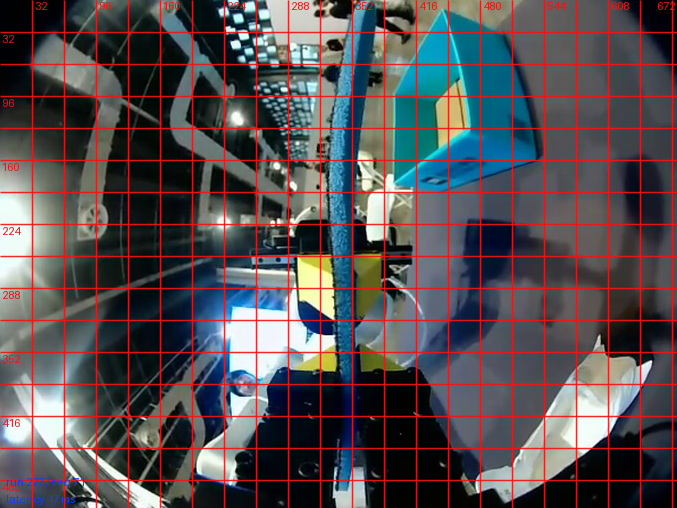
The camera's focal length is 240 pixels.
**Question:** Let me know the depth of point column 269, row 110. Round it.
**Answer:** From the viewpoint of this photo, point column 269, row 110 is 258 inches away.

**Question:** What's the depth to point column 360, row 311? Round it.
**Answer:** Measured from the camera, point column 360, row 311 is 4 inches away.

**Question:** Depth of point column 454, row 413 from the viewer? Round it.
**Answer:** The range from the camera to point column 454, row 413 is 17 inches.

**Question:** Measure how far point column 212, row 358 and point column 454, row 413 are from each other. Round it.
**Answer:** Point column 454, row 413 lies at a distance from point column 212, row 358 of about 271 inches.

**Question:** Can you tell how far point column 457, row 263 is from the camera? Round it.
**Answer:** Point column 457, row 263 sits 21 inches from the camera.

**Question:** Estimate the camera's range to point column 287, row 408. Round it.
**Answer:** From where the picture was taken, point column 287, row 408 is about 3 inches away.

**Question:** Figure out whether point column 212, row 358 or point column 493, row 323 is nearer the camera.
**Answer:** Depth-wise, of point column 493, row 323 and point column 212, row 358, the nearer is point column 493, row 323.

